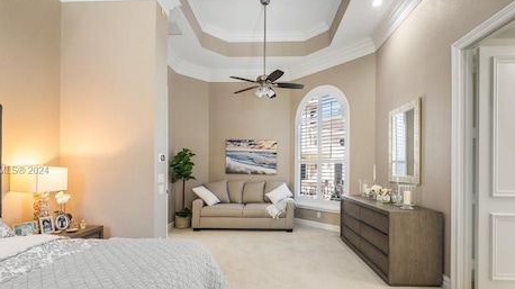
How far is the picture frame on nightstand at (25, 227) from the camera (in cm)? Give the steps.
Opposite edges: (13, 230), (37, 226)
Actual span ≈ 20.7 cm
Span in pixels = √((37 − 13)² + (230 − 226)²) = 24 px
Focal length ≈ 270 px
Depth = focal length × actual span ÷ span in pixels = 270 × 20.7 ÷ 24 = 232.9 cm
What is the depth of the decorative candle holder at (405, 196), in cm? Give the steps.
Opposite edges: (406, 184), (406, 209)
Actual span ≈ 28.6 cm
Span in pixels = 209 − 184 = 25 px
Depth = focal length × actual span ÷ span in pixels = 270 × 28.6 ÷ 25 = 308.9 cm
